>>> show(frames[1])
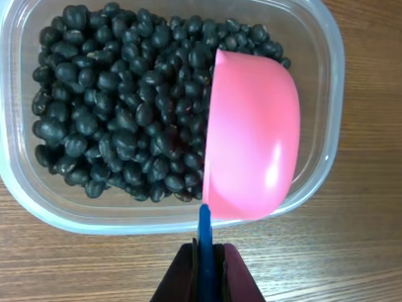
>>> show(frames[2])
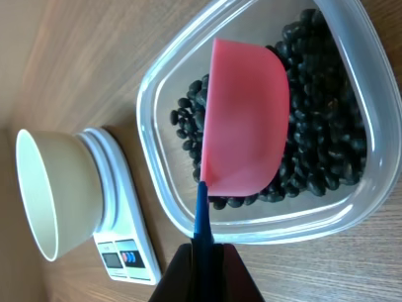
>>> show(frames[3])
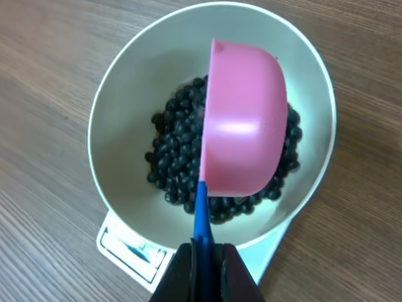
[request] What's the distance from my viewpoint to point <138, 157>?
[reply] 26.7 cm, roughly.
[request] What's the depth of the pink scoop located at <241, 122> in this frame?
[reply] Looks like 12.5 cm.
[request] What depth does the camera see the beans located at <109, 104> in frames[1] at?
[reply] The camera is 14.5 cm from the beans located at <109, 104> in frames[1].
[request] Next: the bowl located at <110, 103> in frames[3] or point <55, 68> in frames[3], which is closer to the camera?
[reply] Should be the bowl located at <110, 103> in frames[3].
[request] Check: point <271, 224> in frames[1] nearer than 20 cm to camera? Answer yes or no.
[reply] no
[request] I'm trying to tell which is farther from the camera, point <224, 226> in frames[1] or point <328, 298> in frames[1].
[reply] Farther: point <328, 298> in frames[1]
